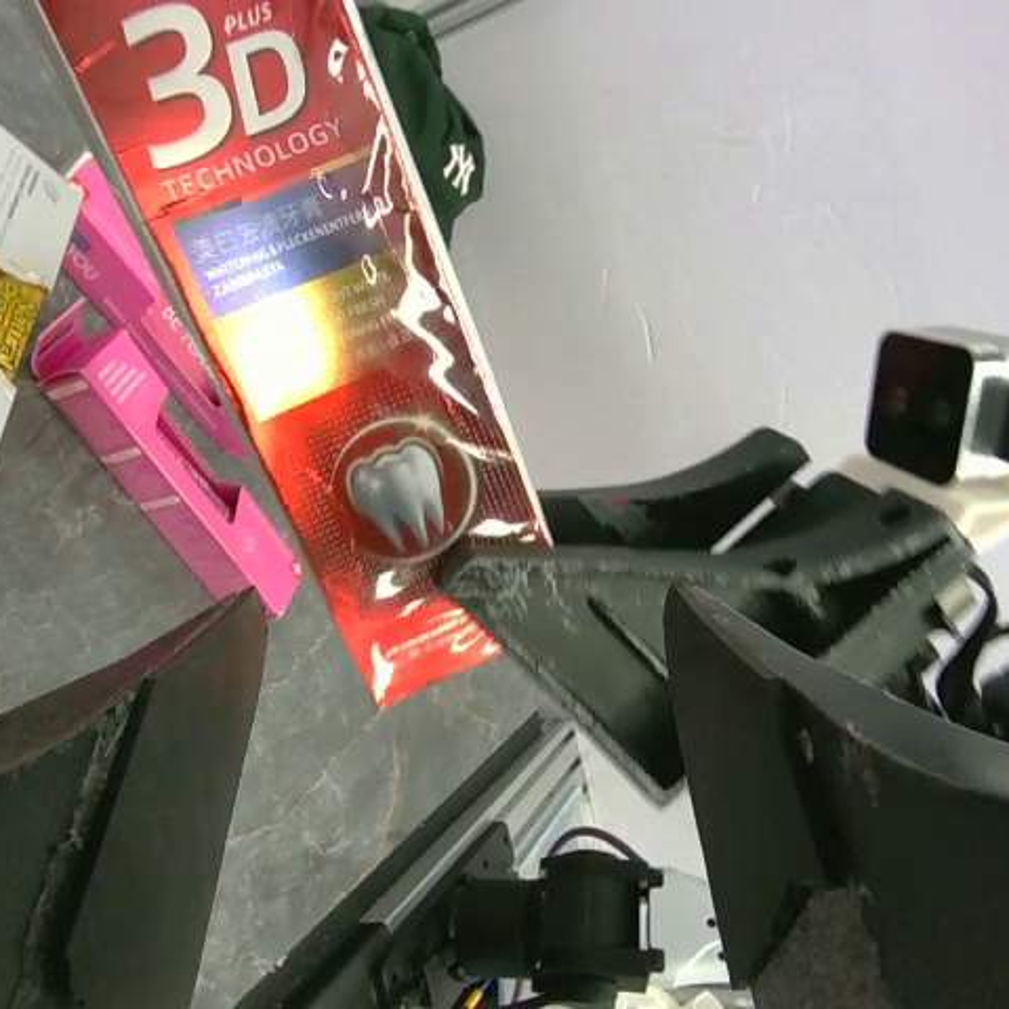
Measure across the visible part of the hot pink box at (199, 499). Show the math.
True span ≈ 17.7 cm
Endpoints: (53, 322), (286, 604)
Span in pixels = sqrt((286 - 53)^2 + (604 - 322)^2) = 366 px
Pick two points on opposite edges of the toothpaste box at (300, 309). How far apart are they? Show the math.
True span ≈ 5.5 cm
Endpoints: (209, 351), (441, 247)
Span in pixels = sqrt((441 - 209)^2 + (351 - 247)^2) = 254 px
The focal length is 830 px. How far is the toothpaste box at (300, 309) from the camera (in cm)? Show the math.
Distance from the camera = focal length * true span / span in pixels = 830 * 5.5 / 254 = 18.0 cm
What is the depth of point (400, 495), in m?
0.192
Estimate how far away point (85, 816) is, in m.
0.081
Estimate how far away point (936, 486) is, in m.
0.235
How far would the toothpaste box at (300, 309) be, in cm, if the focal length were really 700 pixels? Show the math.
Distance from the camera = focal length * true span / span in pixels = 700 * 5.5 / 254 = 15.2 cm
